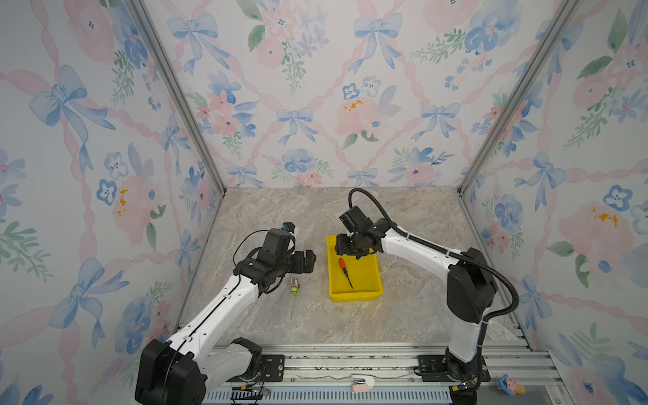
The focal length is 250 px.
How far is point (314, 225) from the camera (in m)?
1.093
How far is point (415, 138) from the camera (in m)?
1.047
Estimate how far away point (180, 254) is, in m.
0.932
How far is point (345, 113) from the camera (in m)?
0.965
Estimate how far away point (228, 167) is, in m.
1.165
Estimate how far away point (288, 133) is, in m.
1.030
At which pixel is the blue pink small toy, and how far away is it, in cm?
(504, 382), 70.7 cm
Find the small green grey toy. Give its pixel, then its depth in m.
(295, 284), 0.889 m
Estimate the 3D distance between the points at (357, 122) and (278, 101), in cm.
31.1
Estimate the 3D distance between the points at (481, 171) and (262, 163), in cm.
98.2
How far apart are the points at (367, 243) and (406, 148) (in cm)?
62.5
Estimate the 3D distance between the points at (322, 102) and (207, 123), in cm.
46.2
